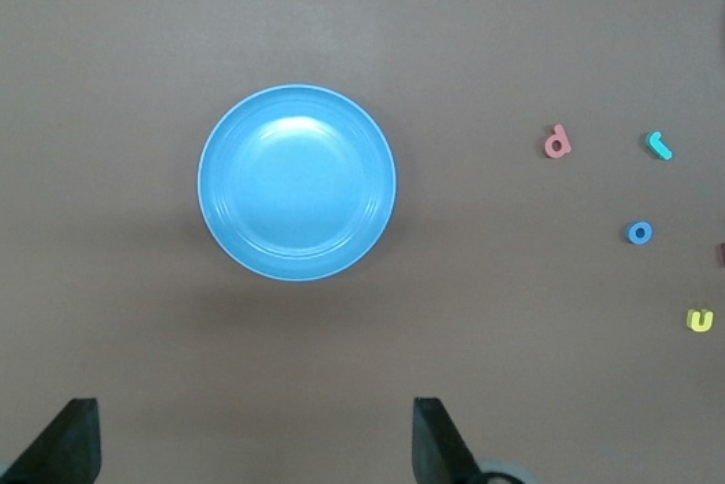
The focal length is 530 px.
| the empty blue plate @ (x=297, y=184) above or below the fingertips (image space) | above |
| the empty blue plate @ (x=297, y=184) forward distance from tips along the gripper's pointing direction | 39 centimetres |
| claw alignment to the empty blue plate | right by 2 centimetres, up by 5 centimetres |
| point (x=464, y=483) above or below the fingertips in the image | below |
